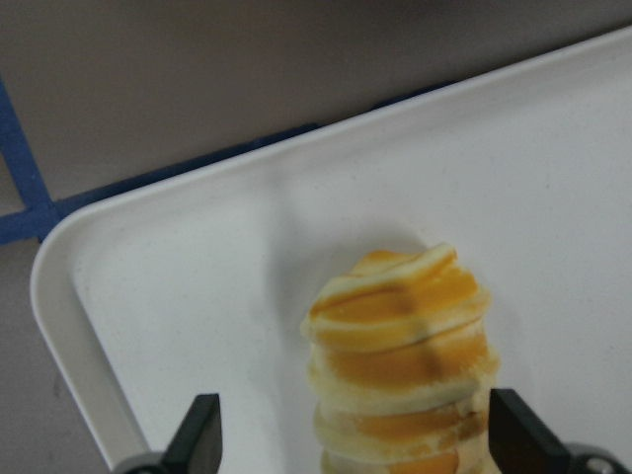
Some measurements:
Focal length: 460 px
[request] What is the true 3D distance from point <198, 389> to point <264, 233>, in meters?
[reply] Around 0.068 m.
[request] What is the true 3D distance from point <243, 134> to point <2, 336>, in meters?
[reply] Around 0.120 m.
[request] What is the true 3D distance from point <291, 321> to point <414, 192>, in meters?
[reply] Around 0.068 m.
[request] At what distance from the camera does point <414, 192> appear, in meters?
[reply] Around 0.171 m.
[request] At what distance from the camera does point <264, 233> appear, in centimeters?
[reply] Around 17.0 cm.
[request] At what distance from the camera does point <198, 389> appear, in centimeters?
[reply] Around 18.2 cm.
